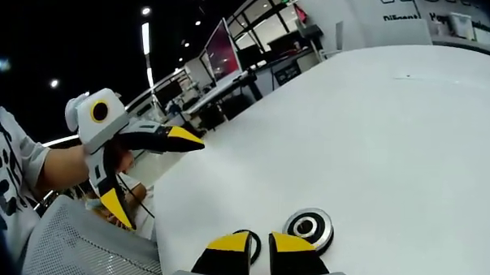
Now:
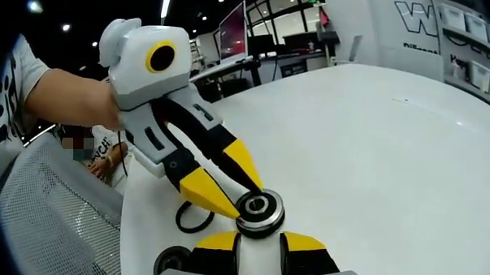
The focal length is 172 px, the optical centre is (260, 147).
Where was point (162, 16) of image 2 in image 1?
[146, 53]
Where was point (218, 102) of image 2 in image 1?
[224, 125]
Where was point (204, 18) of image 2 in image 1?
[186, 44]
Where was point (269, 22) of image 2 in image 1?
[250, 32]
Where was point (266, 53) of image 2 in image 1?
[257, 64]
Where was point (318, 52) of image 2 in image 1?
[305, 49]
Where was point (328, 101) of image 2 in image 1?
[331, 98]
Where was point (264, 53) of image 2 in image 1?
[254, 65]
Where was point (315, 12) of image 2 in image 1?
[291, 11]
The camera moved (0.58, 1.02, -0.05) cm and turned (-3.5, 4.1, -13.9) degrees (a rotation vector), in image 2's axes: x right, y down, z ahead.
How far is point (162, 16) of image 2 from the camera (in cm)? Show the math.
In image 1: (146, 53)
Lens distortion: too large to triangulate
Depth by eye ≈ 229.3 cm
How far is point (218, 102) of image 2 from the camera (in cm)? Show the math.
In image 1: (224, 125)
Lens distortion: small
Corrected for the turn = (224, 125) rotated by (3.5, -4.1, 13.9) degrees = (218, 104)
Shift in y = 104 - 102 = 2 px, too small to triangulate
Depth by eye ≈ 52.4 cm
